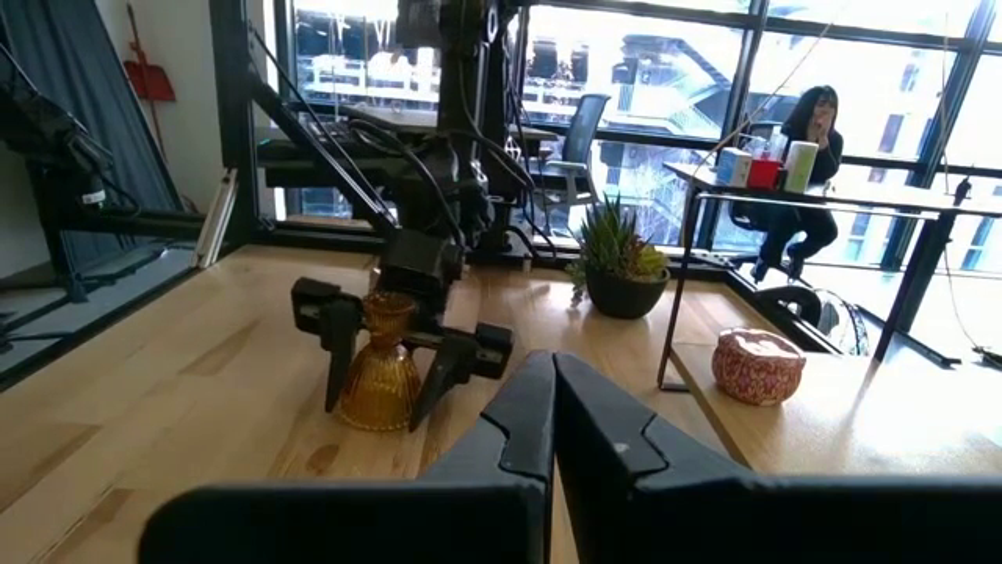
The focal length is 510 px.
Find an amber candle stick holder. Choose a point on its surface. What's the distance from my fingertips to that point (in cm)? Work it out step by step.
Where the fingertips would meet: at (558, 370), depth ≈ 10.9 cm
Amber candle stick holder: at (384, 383), depth ≈ 38.3 cm
Ahead = object depth - fingertip depth = 38.3 - 10.9 = 27.4 cm
Right of the fingertips ≈ -10.4 cm
Down from the fingertips ≈ 5.6 cm
Total distance = √(ahead² + right² + down²) = √(27.4² + (-10.4)² + 5.6²) = 29.8 cm
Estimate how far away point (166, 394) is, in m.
0.394
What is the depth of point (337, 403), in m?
0.398
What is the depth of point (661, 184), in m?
3.599
